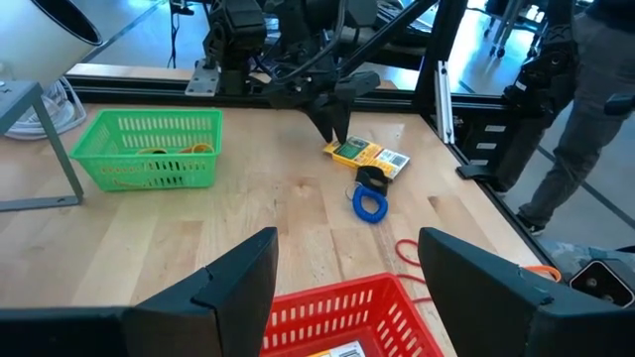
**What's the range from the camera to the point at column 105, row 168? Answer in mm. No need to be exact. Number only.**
345

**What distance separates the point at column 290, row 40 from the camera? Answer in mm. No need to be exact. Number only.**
422

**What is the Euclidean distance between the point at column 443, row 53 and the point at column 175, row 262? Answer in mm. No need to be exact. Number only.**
534

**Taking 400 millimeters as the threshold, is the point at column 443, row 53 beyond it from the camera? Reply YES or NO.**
YES

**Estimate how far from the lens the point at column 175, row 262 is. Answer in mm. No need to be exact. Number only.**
308

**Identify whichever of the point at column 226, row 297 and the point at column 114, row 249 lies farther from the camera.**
point at column 114, row 249

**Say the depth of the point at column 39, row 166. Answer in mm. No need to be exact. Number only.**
397

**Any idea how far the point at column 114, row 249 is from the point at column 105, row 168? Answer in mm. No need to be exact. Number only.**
93

